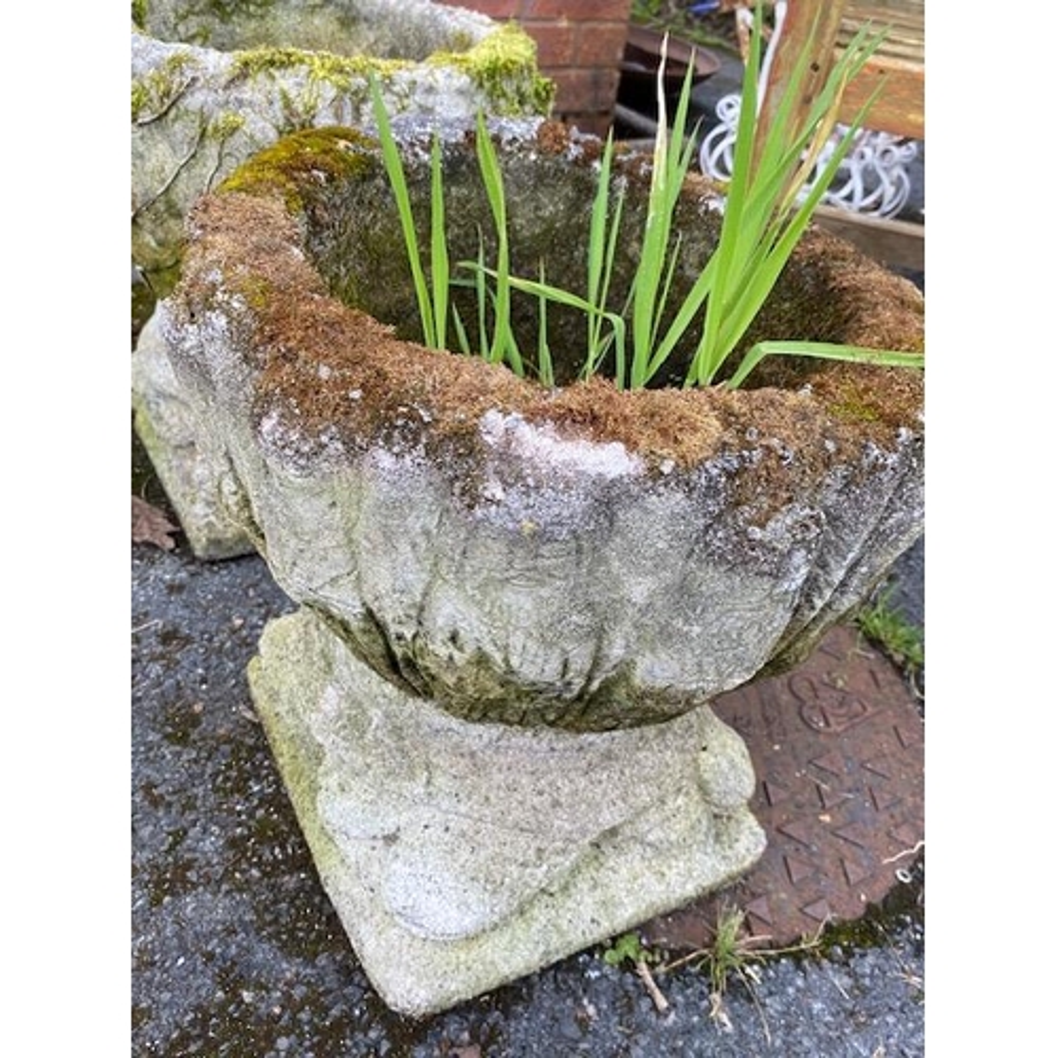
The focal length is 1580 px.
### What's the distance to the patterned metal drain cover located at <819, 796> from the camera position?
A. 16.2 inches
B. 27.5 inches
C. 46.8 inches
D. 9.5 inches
C. 46.8 inches

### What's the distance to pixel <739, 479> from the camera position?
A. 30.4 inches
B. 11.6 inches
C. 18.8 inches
A. 30.4 inches

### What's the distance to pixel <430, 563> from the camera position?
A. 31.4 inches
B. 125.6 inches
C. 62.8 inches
A. 31.4 inches

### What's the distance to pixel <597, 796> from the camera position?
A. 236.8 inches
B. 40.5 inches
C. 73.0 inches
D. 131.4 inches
B. 40.5 inches

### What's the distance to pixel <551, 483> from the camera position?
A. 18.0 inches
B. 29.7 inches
B. 29.7 inches

